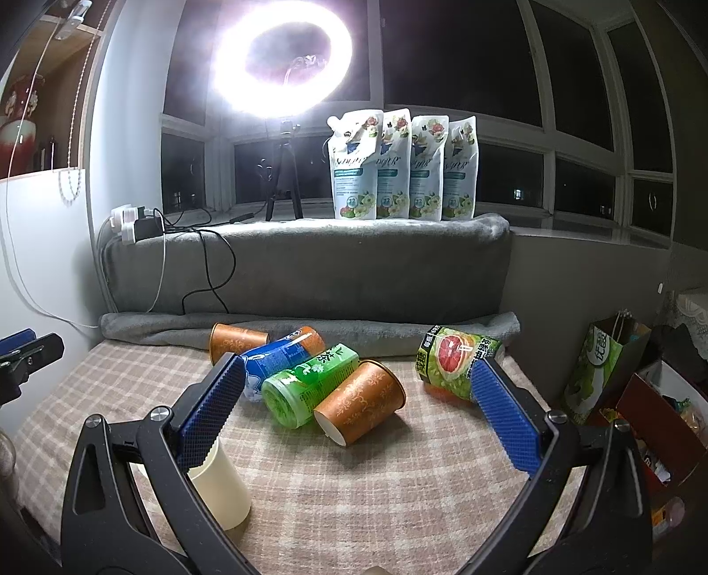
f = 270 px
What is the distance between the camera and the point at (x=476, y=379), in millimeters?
103 mm

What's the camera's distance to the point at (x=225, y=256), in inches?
16.2 in

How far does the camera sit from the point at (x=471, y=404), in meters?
0.301 m

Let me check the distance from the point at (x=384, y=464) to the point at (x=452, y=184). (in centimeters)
49.1 cm

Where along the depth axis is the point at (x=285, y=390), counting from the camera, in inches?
10.2 in

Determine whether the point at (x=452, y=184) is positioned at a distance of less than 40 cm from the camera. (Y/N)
N

